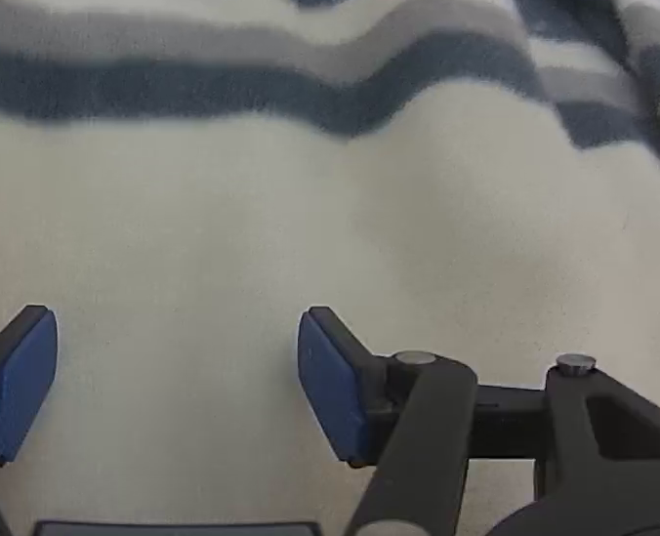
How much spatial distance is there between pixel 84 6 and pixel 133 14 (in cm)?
1.8

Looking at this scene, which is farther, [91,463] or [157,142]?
[157,142]

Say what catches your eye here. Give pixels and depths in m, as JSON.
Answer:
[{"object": "cream sweater", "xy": [181, 205], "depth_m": 0.208}]

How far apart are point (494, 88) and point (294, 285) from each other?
0.392 feet

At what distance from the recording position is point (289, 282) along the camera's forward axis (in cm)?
20.3

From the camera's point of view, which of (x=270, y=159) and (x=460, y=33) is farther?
(x=460, y=33)

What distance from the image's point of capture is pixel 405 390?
10.9cm

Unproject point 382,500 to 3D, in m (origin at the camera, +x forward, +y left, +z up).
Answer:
(0.074, -0.006, -0.024)

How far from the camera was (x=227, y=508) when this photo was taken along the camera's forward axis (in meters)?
0.160

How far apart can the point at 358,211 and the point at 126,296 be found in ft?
0.263

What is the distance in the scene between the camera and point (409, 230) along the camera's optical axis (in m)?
0.228

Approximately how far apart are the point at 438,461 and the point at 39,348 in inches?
3.07

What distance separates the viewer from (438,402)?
0.097 m

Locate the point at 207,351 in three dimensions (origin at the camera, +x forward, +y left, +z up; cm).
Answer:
(18.2, 3.0, -2.1)

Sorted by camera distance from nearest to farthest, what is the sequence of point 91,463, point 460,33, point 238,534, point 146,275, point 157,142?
point 238,534, point 91,463, point 146,275, point 157,142, point 460,33

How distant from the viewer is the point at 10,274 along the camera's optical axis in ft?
0.562

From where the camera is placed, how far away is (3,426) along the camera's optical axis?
9.8 centimetres

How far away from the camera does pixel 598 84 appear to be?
364 mm
